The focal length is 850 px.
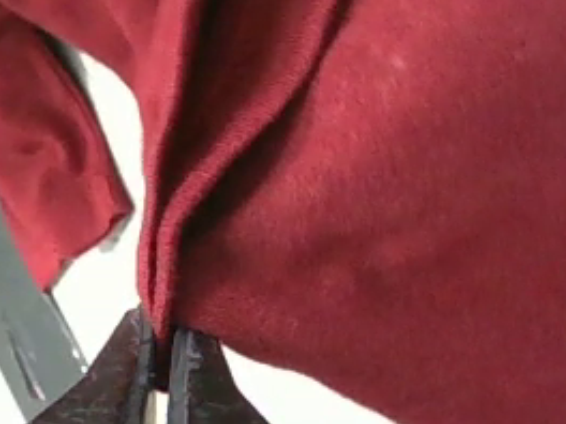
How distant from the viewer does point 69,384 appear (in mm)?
465

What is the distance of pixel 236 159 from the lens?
5.82 inches

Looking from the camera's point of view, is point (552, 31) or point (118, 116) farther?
point (118, 116)

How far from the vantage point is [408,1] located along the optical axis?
0.16 metres

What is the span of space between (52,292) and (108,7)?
0.688ft

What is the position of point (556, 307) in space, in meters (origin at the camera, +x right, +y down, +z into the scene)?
(0.054, 0.019, 0.174)

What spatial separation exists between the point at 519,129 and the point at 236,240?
0.06 metres

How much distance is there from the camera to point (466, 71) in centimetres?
15.3

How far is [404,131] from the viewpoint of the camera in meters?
0.15

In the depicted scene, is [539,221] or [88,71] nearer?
[539,221]

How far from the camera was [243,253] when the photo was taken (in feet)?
0.47

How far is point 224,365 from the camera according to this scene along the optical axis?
0.376ft

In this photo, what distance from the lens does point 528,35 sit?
155 mm

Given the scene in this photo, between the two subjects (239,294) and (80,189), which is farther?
(80,189)

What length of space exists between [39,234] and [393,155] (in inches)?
11.22

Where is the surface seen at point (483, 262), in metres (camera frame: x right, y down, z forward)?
(0.038, 0.010, 0.166)

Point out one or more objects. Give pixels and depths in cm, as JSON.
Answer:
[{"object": "cloth", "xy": [526, 101], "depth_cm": 15.7}]
